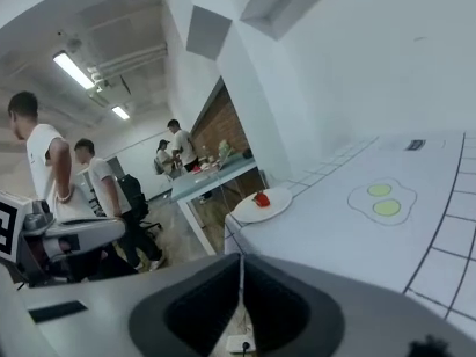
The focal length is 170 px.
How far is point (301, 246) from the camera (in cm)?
25.4
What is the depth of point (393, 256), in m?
0.159
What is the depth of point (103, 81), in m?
2.443
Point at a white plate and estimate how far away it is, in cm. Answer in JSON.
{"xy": [248, 213], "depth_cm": 40.8}
